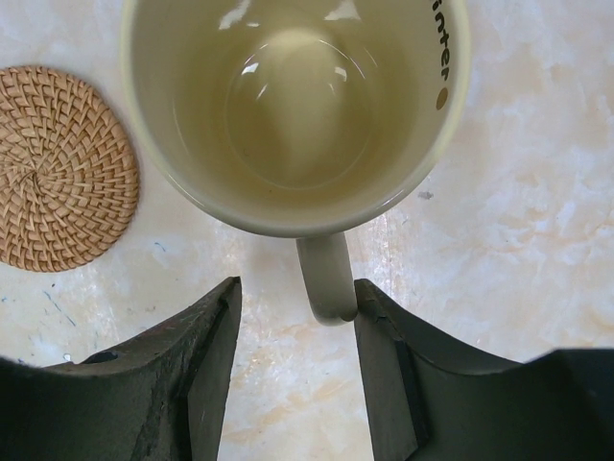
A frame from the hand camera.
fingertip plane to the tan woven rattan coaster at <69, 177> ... 2in
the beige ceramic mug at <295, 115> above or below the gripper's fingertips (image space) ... above
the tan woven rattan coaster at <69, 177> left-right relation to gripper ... left
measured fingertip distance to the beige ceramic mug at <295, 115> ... 3in
